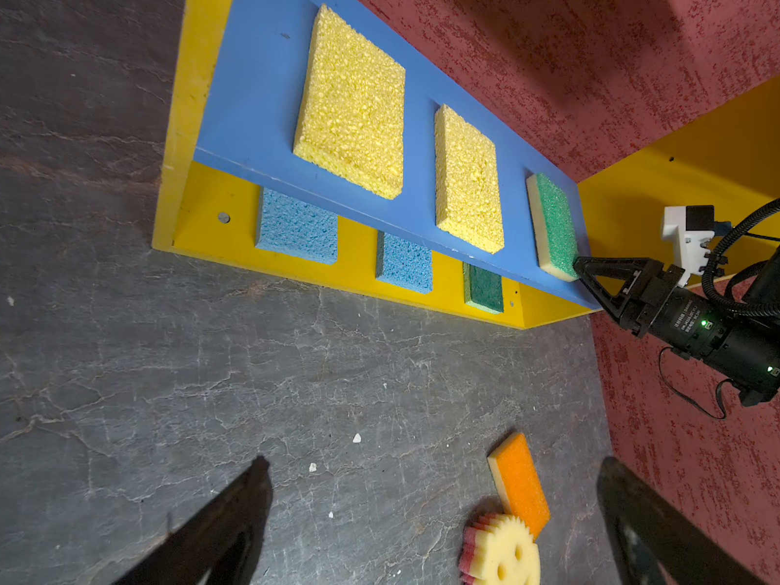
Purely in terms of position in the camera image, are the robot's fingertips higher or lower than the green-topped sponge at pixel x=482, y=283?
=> Lower.
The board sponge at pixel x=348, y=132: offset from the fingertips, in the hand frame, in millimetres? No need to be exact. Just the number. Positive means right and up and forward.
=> [-55, 77, 184]
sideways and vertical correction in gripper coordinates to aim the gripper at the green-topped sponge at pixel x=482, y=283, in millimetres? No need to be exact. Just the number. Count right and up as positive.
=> [76, -123]
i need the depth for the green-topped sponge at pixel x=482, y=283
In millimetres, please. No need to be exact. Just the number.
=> 491
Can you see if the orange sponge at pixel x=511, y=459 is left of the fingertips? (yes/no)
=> No.
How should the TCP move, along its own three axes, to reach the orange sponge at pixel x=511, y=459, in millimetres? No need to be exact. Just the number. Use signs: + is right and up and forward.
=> [109, -308, 243]
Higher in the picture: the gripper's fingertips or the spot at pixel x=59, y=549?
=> The gripper's fingertips.
